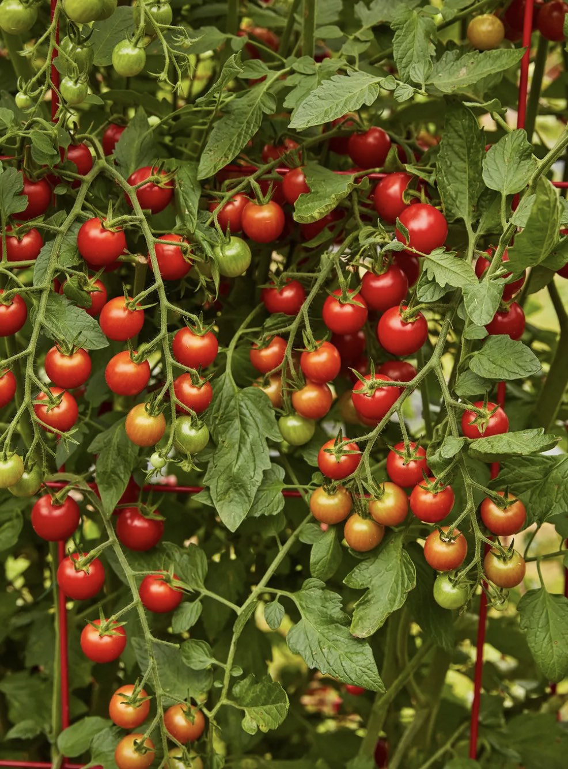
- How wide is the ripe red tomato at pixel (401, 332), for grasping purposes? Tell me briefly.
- Around 27 mm across.
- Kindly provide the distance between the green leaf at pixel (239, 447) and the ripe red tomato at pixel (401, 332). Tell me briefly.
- Straight line: 113 mm.
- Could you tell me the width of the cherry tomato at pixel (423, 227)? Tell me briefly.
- Maybe 28 mm.
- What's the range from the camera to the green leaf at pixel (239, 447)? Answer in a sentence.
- It's roughly 711 mm from the lens.
